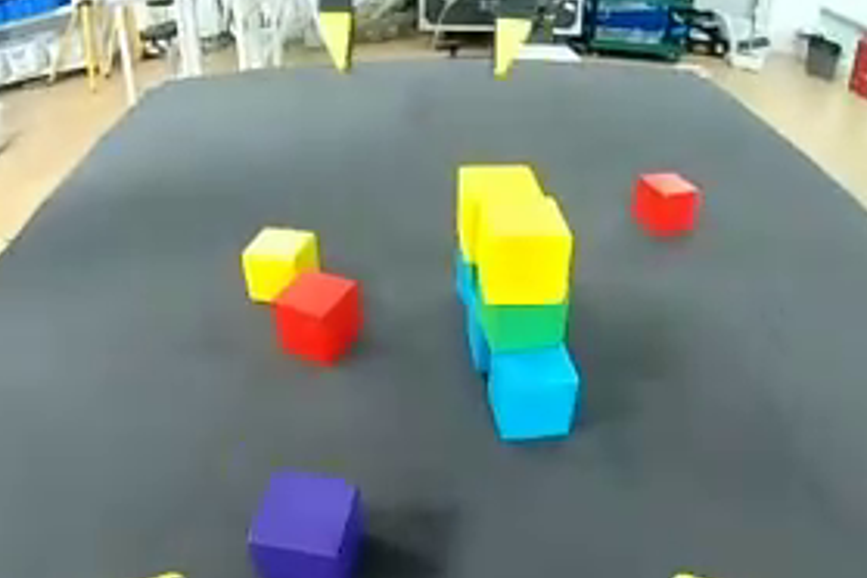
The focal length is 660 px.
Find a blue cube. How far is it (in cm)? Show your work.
Pixel: (532, 386)
Edges: (489, 400), (578, 388)
Apparent span = sqrt((578 - 489)^2 + (400 - 388)^2) = 90 px
Real span: about 3.6 cm
Depth = focal length * real span / apparent span = 660 * 3.6 / 90 = 26.4 cm
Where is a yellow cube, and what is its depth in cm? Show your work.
Pixel: (526, 237)
Edges: (525, 200), (525, 302)
Apparent span = 302 - 200 = 102 px
Real span: about 3.8 cm
Depth = focal length * real span / apparent span = 660 * 3.8 / 102 = 24.6 cm
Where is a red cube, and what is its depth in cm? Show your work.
Pixel: (318, 315)
Edges: (316, 271), (316, 362)
Apparent span = 362 - 271 = 91 px
Real span: about 4.3 cm
Depth = focal length * real span / apparent span = 660 * 4.3 / 91 = 31.2 cm
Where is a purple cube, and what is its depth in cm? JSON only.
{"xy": [302, 542], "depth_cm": 19.6}
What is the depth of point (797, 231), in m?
0.425
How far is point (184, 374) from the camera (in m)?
0.298
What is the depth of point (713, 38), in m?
3.825
